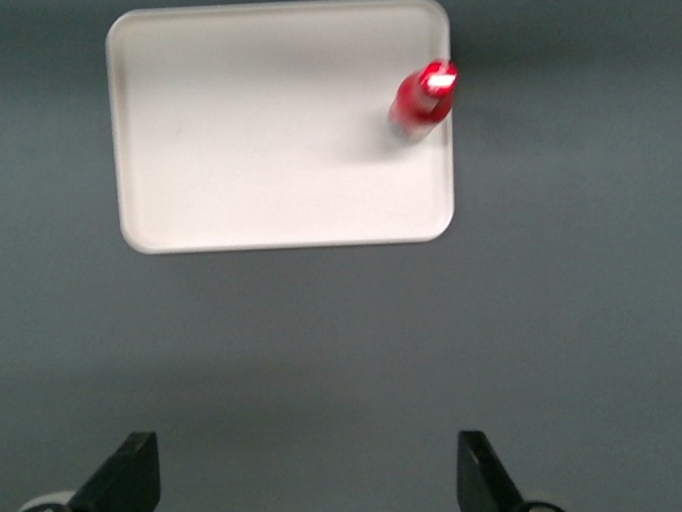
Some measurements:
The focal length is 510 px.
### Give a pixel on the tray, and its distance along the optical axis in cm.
263,133, 57.6 cm

